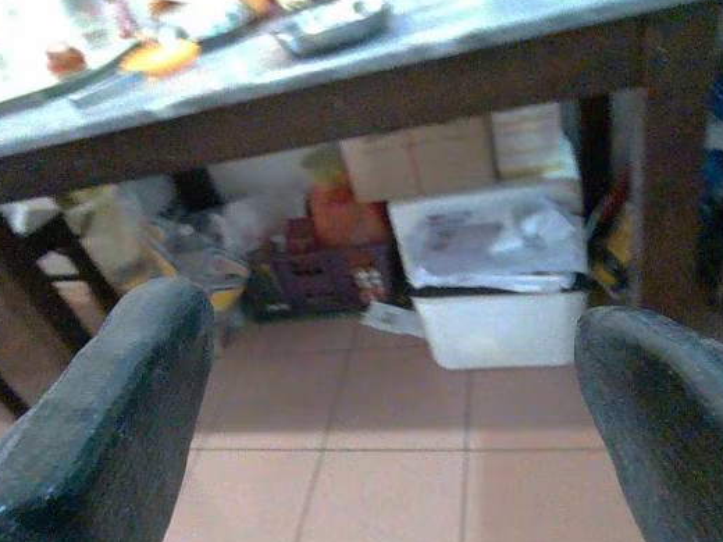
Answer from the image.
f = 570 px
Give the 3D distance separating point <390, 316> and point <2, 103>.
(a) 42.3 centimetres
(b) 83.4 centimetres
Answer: b
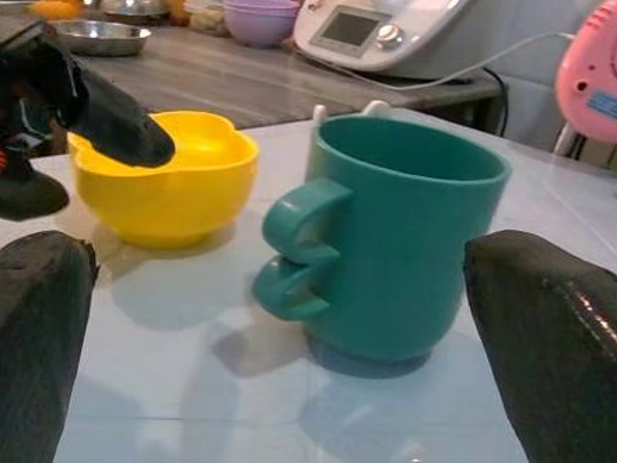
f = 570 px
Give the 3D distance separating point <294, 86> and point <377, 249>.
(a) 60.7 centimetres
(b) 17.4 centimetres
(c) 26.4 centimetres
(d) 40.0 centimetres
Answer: a
